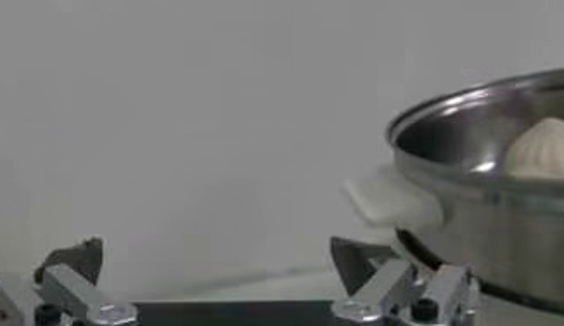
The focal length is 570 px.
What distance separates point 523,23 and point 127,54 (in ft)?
1.497

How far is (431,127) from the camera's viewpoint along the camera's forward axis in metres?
0.503

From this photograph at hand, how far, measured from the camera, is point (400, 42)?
0.677m

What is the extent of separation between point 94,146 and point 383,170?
0.391 meters

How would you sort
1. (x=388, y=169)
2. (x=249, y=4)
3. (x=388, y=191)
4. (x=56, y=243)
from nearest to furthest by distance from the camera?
(x=388, y=191), (x=388, y=169), (x=249, y=4), (x=56, y=243)

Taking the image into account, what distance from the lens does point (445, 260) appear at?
383 mm

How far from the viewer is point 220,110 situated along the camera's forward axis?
67.9 cm

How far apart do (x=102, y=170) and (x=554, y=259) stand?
51.5 centimetres

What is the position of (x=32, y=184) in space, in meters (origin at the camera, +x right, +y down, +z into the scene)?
(-0.315, 0.029, 0.682)

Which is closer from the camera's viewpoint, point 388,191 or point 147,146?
point 388,191

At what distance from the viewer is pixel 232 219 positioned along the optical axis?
0.716m

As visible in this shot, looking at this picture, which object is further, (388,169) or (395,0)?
(395,0)

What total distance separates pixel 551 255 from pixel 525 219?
0.069 ft

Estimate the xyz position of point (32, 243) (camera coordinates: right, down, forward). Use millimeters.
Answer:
(-322, 105, 702)

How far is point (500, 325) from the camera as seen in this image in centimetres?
35.8

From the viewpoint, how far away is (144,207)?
2.303ft

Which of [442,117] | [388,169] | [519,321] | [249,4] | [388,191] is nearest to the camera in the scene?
[519,321]

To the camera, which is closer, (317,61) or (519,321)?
(519,321)

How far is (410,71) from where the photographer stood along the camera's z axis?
687mm

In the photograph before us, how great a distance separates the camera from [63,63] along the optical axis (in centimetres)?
64.8

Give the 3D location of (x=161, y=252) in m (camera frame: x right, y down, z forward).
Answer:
(-0.154, 0.113, 0.719)

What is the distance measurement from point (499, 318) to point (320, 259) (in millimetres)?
393

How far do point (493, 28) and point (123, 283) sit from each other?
0.542 m
